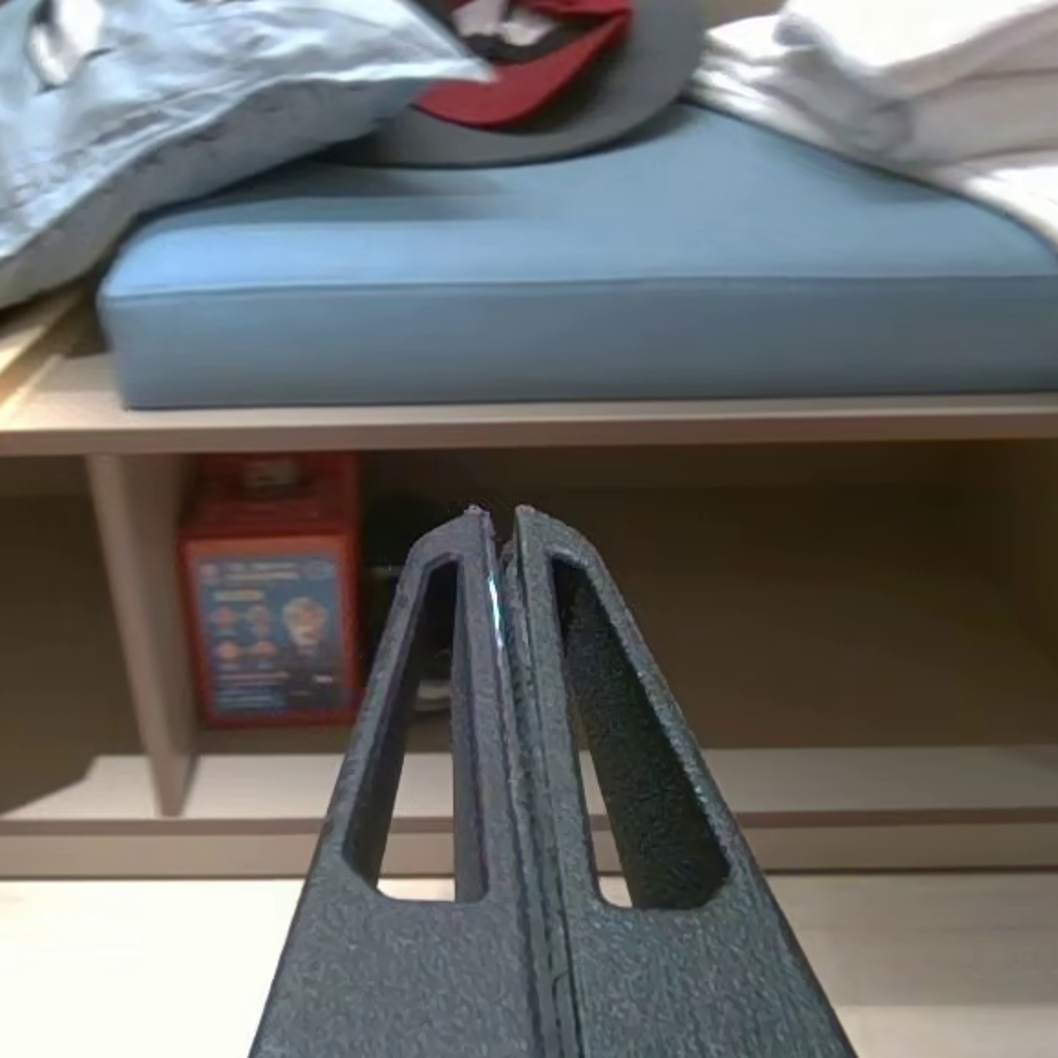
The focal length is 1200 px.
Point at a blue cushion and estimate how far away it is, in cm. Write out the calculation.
Location: (704, 262)
Edge pixels: (115, 264), (1048, 246)
Size in pixels = √((1048 − 115)² + (264 − 246)²) = 933 px
Real size ≈ 57.1 cm
Distance from the camera = focal length × real size ÷ size in pixels = 1200 × 57.1 ÷ 933 = 73.4 cm
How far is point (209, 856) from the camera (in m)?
0.976
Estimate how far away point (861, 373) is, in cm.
74.4
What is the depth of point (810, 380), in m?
0.747
